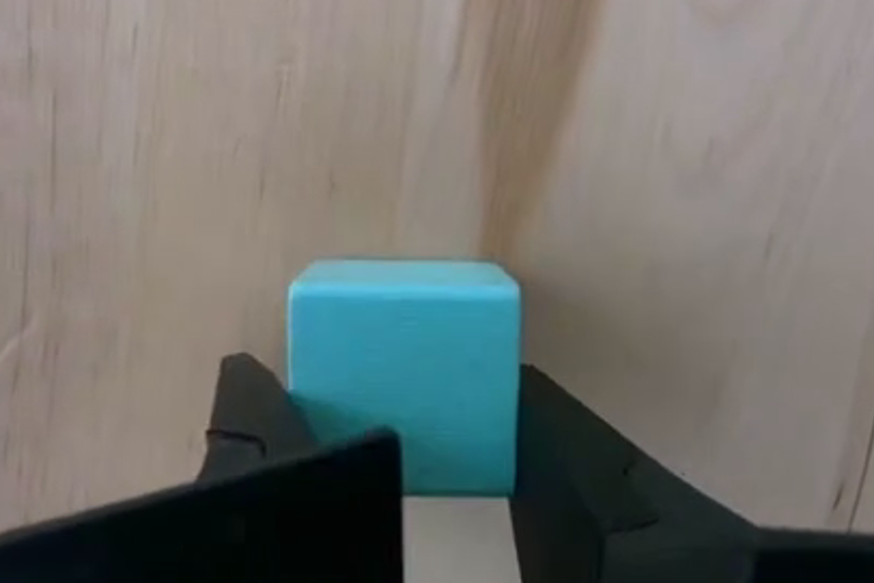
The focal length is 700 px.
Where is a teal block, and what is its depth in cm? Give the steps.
Pixel: (401, 323)
Opposite edges: (289, 373), (517, 379)
Apparent size = √((517 − 289)² + (379 − 373)²) = 228 px
Real size ≈ 3.0 cm
Depth = focal length × real size ÷ apparent size = 700 × 3.0 ÷ 228 = 9.2 cm
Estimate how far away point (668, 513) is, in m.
0.065
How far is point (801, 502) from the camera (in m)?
0.129
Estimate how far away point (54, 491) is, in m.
0.119
